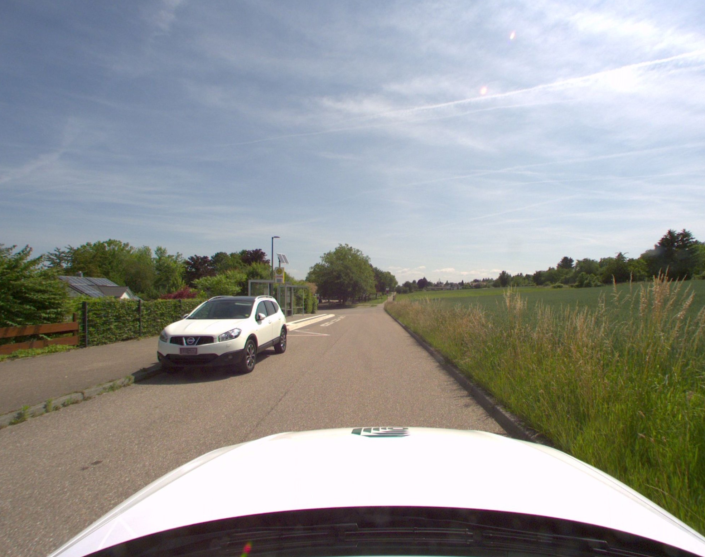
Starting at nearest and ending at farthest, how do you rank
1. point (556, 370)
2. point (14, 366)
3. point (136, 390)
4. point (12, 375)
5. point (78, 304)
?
point (556, 370), point (136, 390), point (12, 375), point (14, 366), point (78, 304)

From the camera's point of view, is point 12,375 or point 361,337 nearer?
point 12,375

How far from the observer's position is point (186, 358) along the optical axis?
6.81 metres

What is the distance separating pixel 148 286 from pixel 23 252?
69.1 m

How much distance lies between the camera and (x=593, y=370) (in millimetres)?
3325

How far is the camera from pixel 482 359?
535cm

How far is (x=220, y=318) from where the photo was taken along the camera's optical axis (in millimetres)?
7697

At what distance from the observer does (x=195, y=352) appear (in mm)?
6827

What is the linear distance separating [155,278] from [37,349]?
72.8 m

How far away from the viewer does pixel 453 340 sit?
731cm

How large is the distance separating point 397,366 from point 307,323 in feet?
52.1

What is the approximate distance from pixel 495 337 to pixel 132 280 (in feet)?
258

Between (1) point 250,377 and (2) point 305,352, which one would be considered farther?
(2) point 305,352

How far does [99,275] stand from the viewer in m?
66.2

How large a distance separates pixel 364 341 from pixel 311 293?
27.3m

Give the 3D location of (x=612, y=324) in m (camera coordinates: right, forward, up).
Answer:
(4.51, 5.66, -0.78)

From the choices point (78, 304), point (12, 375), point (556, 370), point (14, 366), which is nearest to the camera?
point (556, 370)

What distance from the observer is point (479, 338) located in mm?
6181

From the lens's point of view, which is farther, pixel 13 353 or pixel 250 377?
pixel 13 353

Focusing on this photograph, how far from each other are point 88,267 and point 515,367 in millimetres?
76585

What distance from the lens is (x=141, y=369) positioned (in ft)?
23.5

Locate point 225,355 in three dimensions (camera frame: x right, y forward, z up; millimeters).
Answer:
(-2427, 6836, -1477)

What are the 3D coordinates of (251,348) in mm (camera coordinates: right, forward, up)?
(-2138, 7564, -1505)
